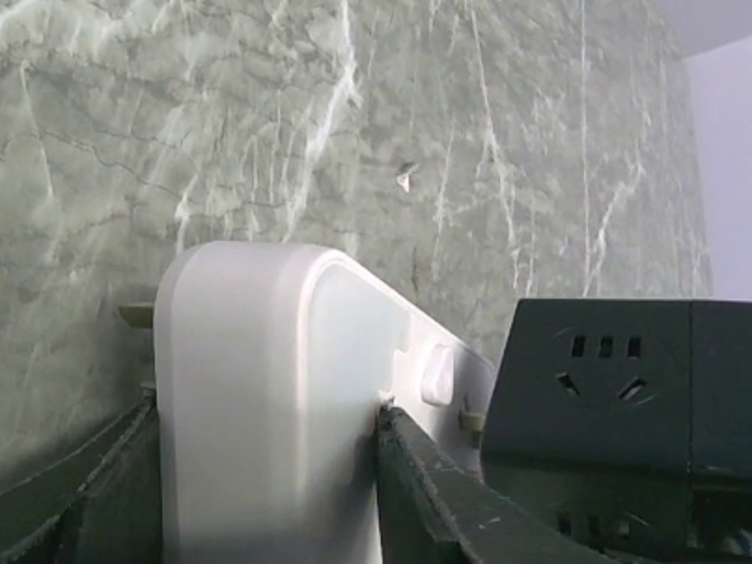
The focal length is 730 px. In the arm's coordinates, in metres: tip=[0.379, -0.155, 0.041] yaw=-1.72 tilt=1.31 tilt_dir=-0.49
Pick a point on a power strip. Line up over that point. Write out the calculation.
Power strip: pixel (284, 346)
Going straight down, the gripper lands at: (276, 418)
Gap right in the picture ≈ -0.024 m
Gap up in the picture ≈ 0.007 m
Picture right, in the arm's axes = (cos(yaw), sin(yaw)) = (cos(-1.72), sin(-1.72)) = (-0.149, -0.989)
Picture up, in the arm's axes = (-sin(yaw), cos(yaw)) = (0.989, -0.149)
Move = gap right × picture right + gap up × picture up = -0.024 × (-0.149, -0.989) + 0.007 × (0.989, -0.149) = (0.010, 0.023) m
Goal = tip + move = (0.379, -0.155) + (0.010, 0.023) = (0.389, -0.132) m
Length of the move = √(0.010² + 0.023²) = 0.025 m
Lined up to begin with (within 0.02 m)? 0.025 ≥ 0.02, so no
